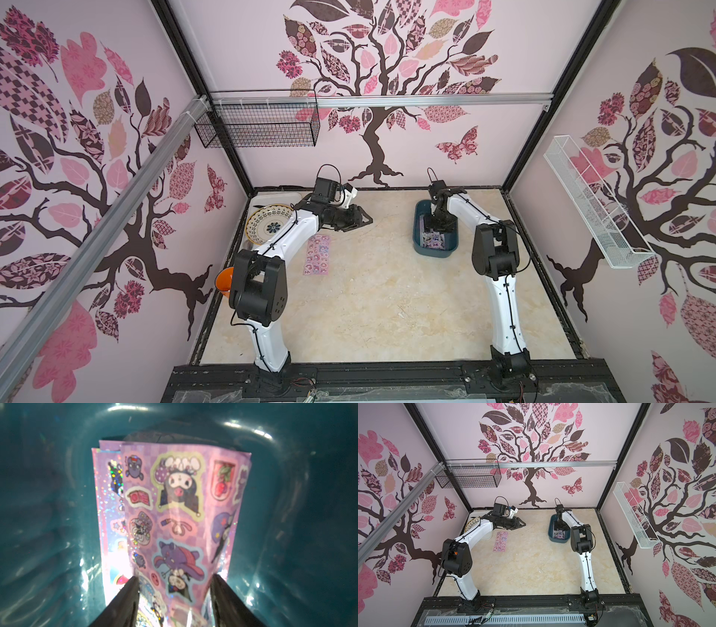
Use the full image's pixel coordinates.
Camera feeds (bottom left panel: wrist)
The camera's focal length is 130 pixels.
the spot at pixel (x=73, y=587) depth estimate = 91 millimetres
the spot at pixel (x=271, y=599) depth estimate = 88 millimetres
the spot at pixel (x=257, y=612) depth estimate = 96 millimetres
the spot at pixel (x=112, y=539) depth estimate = 87 millimetres
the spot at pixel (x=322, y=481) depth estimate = 64 millimetres
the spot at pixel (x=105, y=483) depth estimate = 77 millimetres
